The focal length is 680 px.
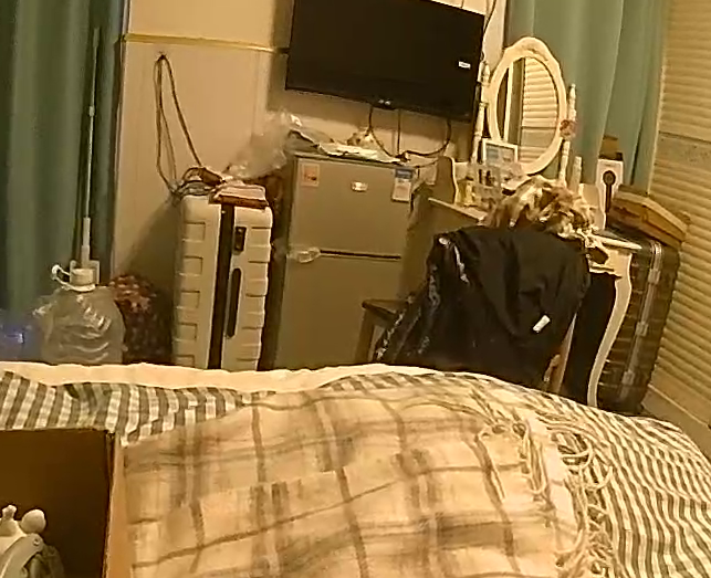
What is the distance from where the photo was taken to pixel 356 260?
2200 mm

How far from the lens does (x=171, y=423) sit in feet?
1.784

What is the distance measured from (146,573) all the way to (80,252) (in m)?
2.143

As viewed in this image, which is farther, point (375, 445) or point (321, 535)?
point (375, 445)

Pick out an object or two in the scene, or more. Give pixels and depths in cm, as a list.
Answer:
- white figurine (1, 538): 31.8 cm

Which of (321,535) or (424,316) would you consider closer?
(321,535)

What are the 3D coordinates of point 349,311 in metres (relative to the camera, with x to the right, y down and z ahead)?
(-0.018, 0.071, 2.226)

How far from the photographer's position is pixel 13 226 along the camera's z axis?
2.187 m

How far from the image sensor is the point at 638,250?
97.50 inches

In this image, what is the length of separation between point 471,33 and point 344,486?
2369 millimetres

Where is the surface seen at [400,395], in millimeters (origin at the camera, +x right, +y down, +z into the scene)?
(37, 83, 542)

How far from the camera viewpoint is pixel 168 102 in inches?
89.09

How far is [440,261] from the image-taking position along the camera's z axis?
1572 mm

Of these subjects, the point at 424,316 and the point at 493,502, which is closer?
the point at 493,502

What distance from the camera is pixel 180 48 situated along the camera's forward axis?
2230 mm

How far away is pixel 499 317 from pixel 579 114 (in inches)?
61.33

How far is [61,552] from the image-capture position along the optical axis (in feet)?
1.202

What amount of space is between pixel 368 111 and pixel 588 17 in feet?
3.572
